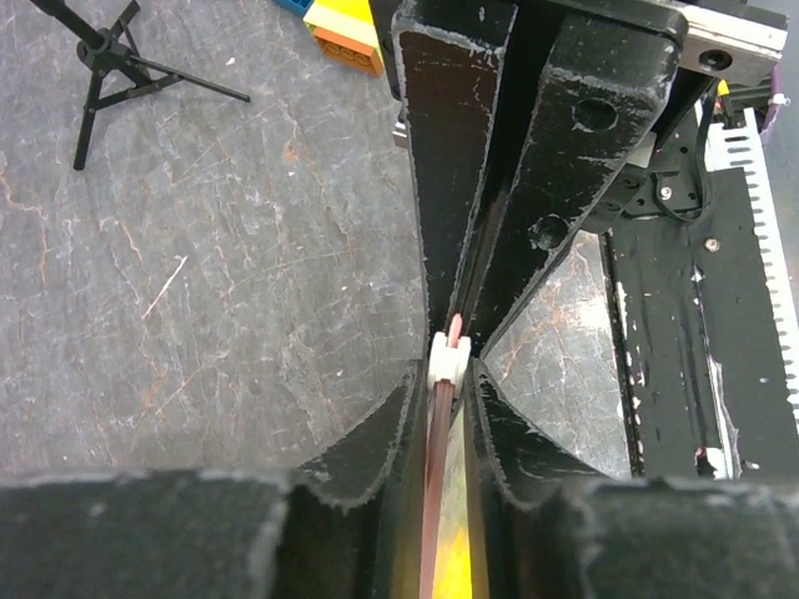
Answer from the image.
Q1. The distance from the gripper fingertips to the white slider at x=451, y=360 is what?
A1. My estimate: 0.3 inches.

